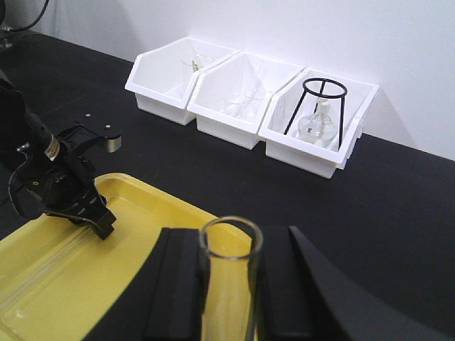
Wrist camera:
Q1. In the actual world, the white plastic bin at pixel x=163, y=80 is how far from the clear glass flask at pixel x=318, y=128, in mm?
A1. 381 millimeters

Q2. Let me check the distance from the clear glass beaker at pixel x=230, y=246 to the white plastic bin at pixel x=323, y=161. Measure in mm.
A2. 522 millimeters

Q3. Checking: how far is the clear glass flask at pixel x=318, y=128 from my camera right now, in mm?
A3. 671 millimeters

